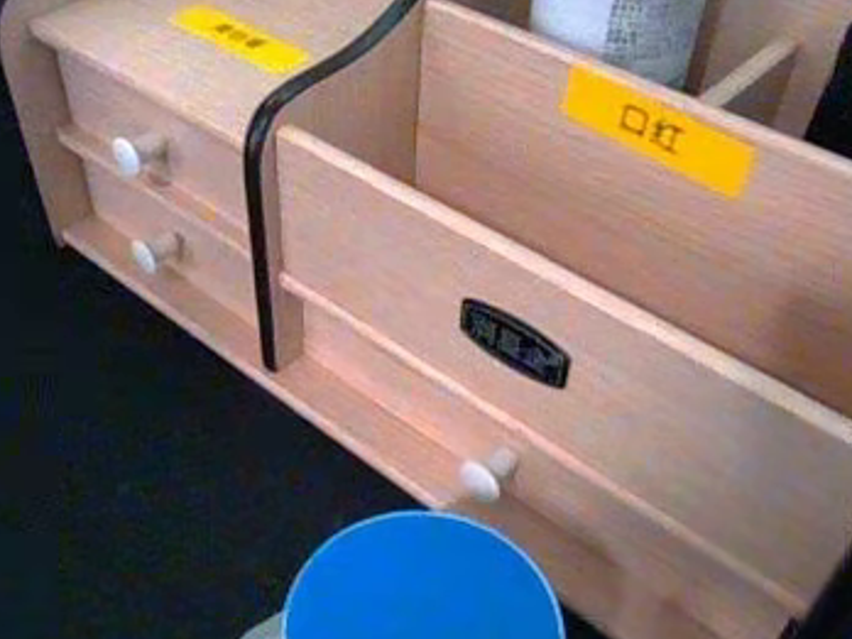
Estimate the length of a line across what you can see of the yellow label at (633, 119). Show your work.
Actual size ≈ 4.9 cm
Edge pixels: (567, 86), (747, 175)
Apparent size = √((747 − 567)² + (175 − 86)²) = 201 px
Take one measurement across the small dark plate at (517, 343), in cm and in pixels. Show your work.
Actual size ≈ 3.0 cm
Edge pixels: (461, 307), (567, 378)
Apparent size = √((567 − 461)² + (378 − 307)²) = 128 px
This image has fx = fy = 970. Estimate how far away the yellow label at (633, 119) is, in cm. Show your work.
Depth = focal length × actual size / apparent size = 970 × 4.9 / 201 = 23.6 cm
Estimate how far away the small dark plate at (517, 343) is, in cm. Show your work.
Depth = focal length × actual size / apparent size = 970 × 3.0 / 128 = 22.7 cm
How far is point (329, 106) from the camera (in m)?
0.252
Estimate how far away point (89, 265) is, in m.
0.344
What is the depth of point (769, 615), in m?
0.215
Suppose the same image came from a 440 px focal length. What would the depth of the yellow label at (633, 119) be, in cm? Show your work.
Depth = focal length × actual size / apparent size = 440 × 4.9 / 201 = 10.7 cm
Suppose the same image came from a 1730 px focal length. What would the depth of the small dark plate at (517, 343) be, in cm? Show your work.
Depth = focal length × actual size / apparent size = 1730 × 3.0 / 128 = 40.5 cm
